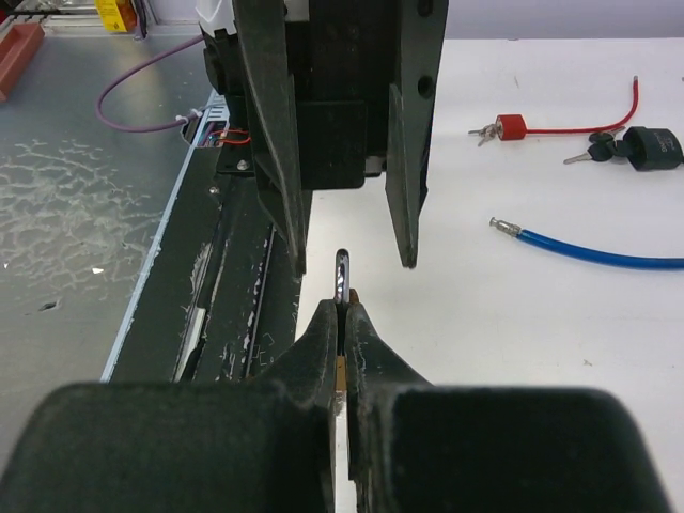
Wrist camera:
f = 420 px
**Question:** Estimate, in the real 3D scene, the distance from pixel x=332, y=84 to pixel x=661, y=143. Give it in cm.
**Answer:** 48.2 centimeters

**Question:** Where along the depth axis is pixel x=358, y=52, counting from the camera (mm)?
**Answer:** 197 millimeters

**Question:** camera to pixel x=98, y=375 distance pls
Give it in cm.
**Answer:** 37.8 centimeters

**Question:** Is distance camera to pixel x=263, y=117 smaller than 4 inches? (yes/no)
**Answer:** no

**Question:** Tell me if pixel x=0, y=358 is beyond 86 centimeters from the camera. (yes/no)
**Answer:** no

